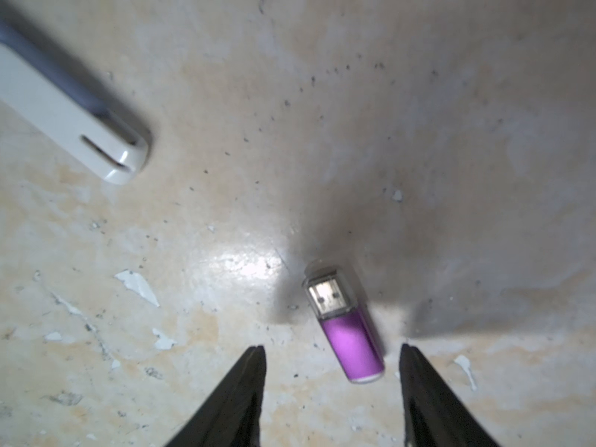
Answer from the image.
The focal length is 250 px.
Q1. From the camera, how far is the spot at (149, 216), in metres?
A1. 0.103 metres

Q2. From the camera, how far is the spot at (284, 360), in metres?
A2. 0.119 metres

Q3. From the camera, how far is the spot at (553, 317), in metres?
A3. 0.087 metres

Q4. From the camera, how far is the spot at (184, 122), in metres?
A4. 0.087 metres

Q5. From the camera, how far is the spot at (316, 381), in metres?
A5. 0.120 metres

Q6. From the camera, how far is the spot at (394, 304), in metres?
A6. 0.098 metres

